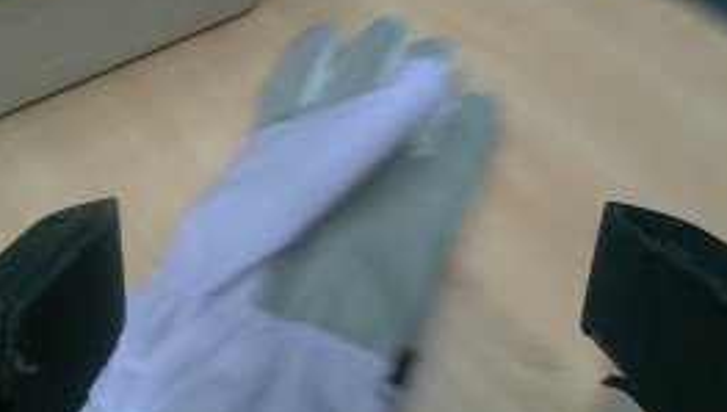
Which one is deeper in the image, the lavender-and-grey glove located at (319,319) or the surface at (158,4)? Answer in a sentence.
It's the surface at (158,4).

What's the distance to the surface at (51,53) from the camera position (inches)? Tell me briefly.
10.6 inches from the camera.

